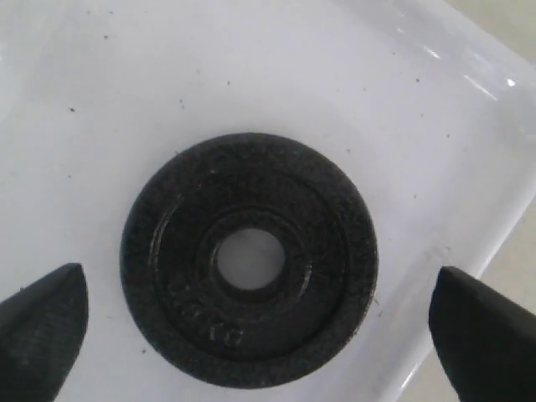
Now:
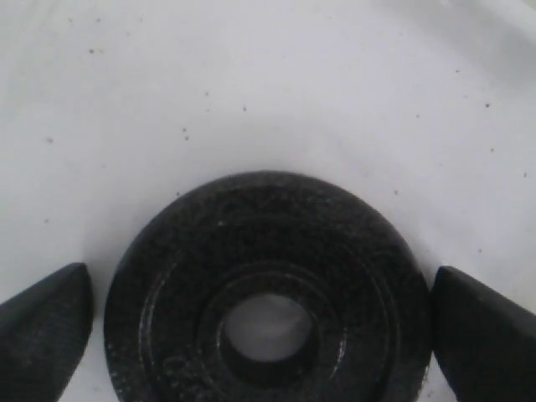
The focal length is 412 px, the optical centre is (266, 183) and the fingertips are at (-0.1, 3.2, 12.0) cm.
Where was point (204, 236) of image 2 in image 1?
[200, 183]
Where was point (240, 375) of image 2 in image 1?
[229, 295]
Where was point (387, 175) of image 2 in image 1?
[341, 137]
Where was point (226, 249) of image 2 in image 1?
[217, 193]
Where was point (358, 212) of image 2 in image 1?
[318, 162]
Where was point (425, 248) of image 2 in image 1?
[371, 194]
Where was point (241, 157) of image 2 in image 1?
[227, 122]
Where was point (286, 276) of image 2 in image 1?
[264, 213]
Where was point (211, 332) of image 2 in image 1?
[206, 258]
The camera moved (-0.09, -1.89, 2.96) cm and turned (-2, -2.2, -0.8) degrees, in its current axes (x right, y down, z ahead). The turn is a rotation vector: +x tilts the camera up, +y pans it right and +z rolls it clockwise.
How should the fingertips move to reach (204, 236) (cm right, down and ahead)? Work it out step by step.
Match in image 1: (200, 183)
Lens distortion: small
Without the rotation = (200, 183) rotated by (2, 2.2, 0.8) degrees = (216, 168)
Disparity in y = 168 - 236 = -68 px
Pixels from centre = 168 - 183 = -15 px
Depth = (focal length * move down - pixels from centre * move ahead) / disparity = (412 * (-1.89) - (-15) * 2.96) / (-68) = (-778.68 - (-44.4)) / (-68) = -734.28 / (-68) = 10.8 cm
Right of the camera = (x - centre x) * depth / focal length = (204 - 266) * 10.8 / 412 = -1.6 cm
Down from the camera = (y - centre y) * depth / focal length = (236 - 183) * 10.8 / 412 = 1.4 cm
Offset = (right, down, depth) - fingertips = (-1.6, 1.4, 10.8) - (-0.1, 3.2, 12.0) = (-1.5, -1.8, -1.2) cm
Between the fingers? no
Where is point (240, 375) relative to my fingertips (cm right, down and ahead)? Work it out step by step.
Match in image 1: (229, 295)
Lens distortion: small
Without the rotation = (229, 295) rotated by (2, 2.2, 0.8) degrees = (244, 279)
Disparity in y = 279 - 375 = -96 px
Pixels from centre = 279 - 183 = 96 px
Depth = (focal length * move down - pixels from centre * move ahead) / disparity = (412 * (-1.89) - 96 * 2.96) / (-96) = (-778.68 - 284.16) / (-96) = -1062.84 / (-96) = 11.1 cm
Right of the camera = (x - centre x) * depth / focal length = (240 - 266) * 11.1 / 412 = -0.7 cm
Down from the camera = (y - centre y) * depth / focal length = (375 - 183) * 11.1 / 412 = 5.2 cm
Offset = (right, down, depth) - fingertips = (-0.7, 5.2, 11.1) - (-0.1, 3.2, 12.0) = (-0.6, 2.0, -0.9) cm
Between the fingers? maybe
